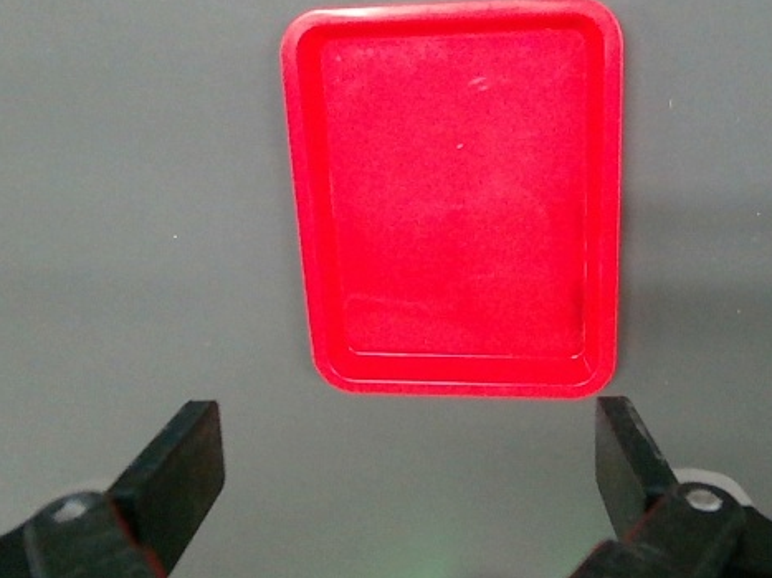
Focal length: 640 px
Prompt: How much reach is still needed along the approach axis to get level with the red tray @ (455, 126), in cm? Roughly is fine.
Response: 37 cm.

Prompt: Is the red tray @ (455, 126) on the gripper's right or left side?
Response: Right.

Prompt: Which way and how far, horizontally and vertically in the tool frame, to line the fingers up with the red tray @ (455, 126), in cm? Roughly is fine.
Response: 1 cm to the right, then 9 cm up.

